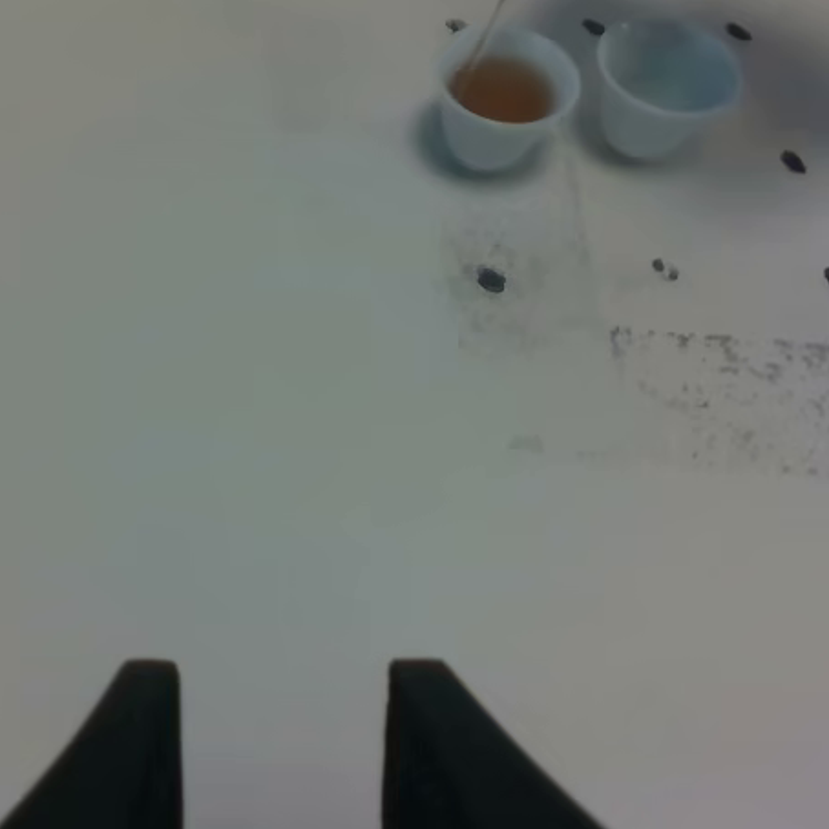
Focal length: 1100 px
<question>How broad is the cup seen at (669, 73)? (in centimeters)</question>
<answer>5.5</answer>
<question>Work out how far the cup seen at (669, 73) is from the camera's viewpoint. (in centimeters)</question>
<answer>47.4</answer>
